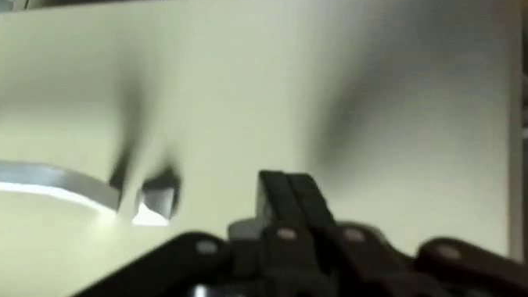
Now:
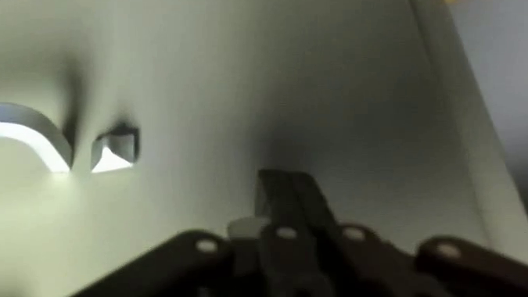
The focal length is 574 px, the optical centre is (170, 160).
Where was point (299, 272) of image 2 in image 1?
on the gripper
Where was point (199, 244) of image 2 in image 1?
on the gripper
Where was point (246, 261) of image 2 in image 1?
on the gripper
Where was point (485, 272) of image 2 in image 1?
on the gripper
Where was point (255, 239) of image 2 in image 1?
on the gripper
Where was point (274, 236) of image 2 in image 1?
on the gripper
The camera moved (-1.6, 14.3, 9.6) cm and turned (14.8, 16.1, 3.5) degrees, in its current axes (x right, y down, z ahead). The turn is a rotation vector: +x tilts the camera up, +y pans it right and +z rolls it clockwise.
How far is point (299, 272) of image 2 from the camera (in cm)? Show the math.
Same point in image 1: it moves with the camera, so can't triangulate
Estimated depth ~ 10.5 cm
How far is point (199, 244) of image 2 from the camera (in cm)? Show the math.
Same point in image 1: it moves with the camera, so can't triangulate
Estimated depth ~ 11.9 cm
